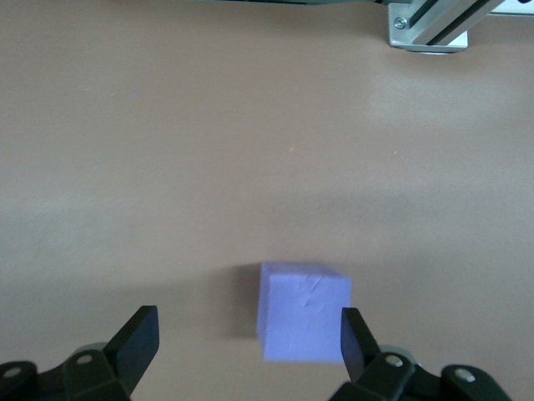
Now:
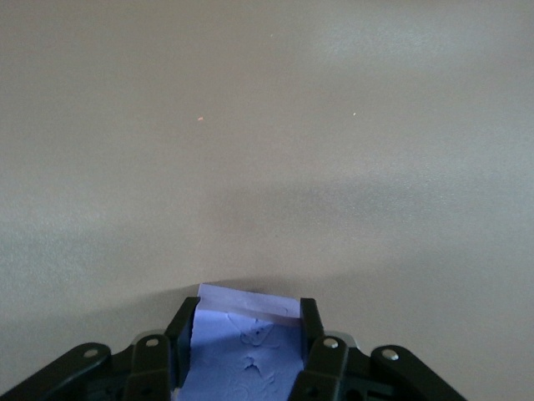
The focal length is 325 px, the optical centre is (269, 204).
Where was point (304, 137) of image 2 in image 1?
[359, 167]
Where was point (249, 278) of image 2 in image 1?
[316, 259]
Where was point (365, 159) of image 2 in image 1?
[399, 185]
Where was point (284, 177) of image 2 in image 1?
[344, 193]
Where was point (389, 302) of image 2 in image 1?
[407, 284]
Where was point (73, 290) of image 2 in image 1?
[204, 256]
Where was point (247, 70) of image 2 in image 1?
[324, 118]
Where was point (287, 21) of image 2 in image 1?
[354, 85]
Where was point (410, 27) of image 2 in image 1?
[438, 93]
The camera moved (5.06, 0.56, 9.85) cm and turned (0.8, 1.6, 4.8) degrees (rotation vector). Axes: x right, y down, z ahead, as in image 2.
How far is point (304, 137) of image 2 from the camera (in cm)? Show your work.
Same point in image 1: (359, 167)
Lens distortion: small
With the camera's turn undone = (359, 167) rotated by (-0.8, -1.6, -4.8) degrees = (346, 165)
Parallax in x = 346 - 304 = 42 px
Pixels from centre = 346 - 269 = 77 px
Depth = (focal length * move right - pixels from centre * move ahead) / parallax = (325 * 5.06 - 77 * 9.85) / 42 = (1644.5 - 758.45) / 42 = 886.05 / 42 = 21.1 cm
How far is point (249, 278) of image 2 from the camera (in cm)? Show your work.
Same point in image 1: (316, 259)
Lens distortion: small
With the camera's turn undone = (316, 259) rotated by (-0.8, -1.6, -4.8) degrees = (311, 260)
Parallax in x = 311 - 249 = 62 px
Pixels from centre = 311 - 269 = 42 px
Depth = (focal length * move right - pixels from centre * move ahead) / parallax = (325 * 5.06 - 42 * 9.85) / 62 = (1644.5 - 413.7) / 62 = 1230.8 / 62 = 19.9 cm
